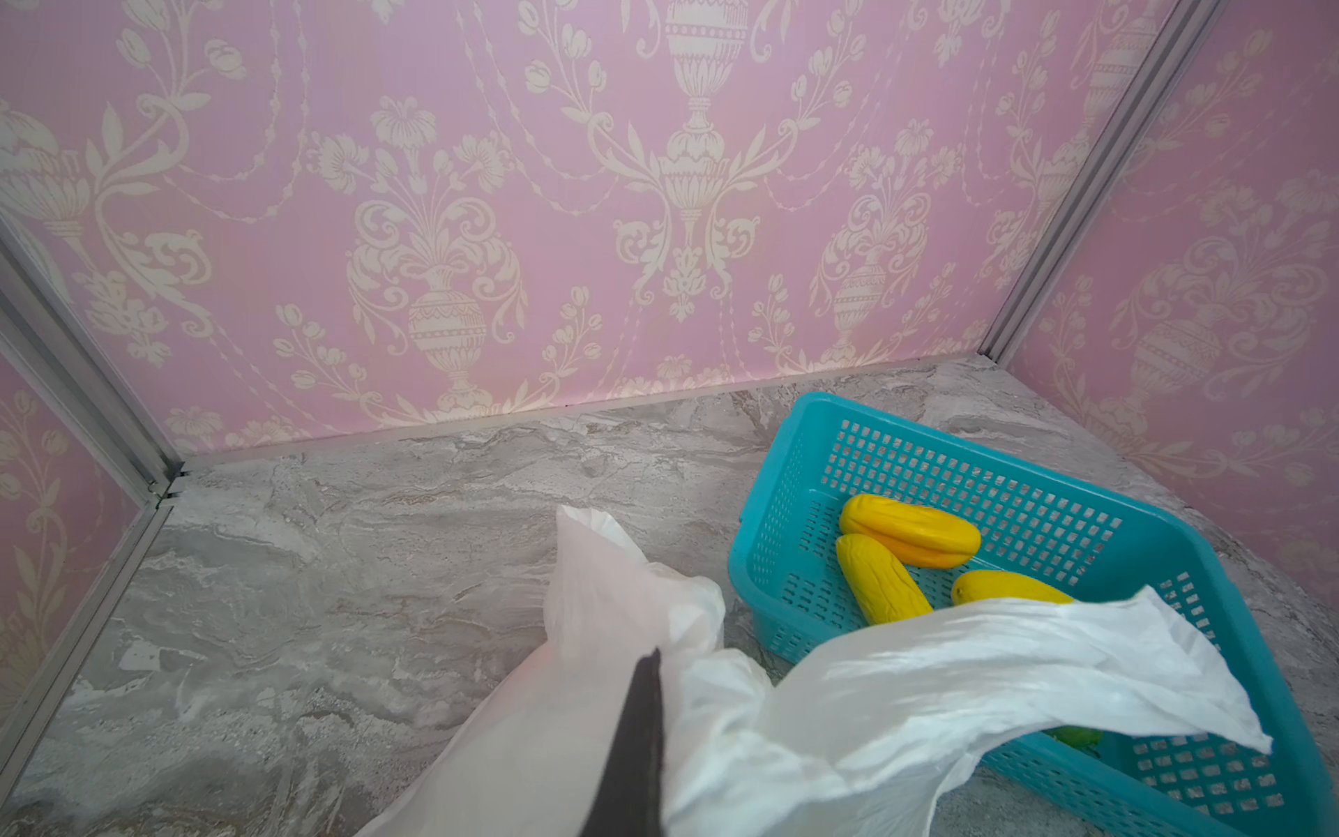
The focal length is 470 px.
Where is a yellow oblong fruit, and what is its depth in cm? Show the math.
Pixel: (890, 597)
Edges: (853, 593), (902, 565)
Apparent span = √((902 - 853)² + (593 - 565)²) = 56 px
Real span ≈ 5.1 cm
Distance from the camera = focal length × real span / apparent span = 470 × 5.1 / 56 = 42.8 cm
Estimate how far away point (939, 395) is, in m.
0.737
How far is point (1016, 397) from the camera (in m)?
0.748
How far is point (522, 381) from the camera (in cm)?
61.7
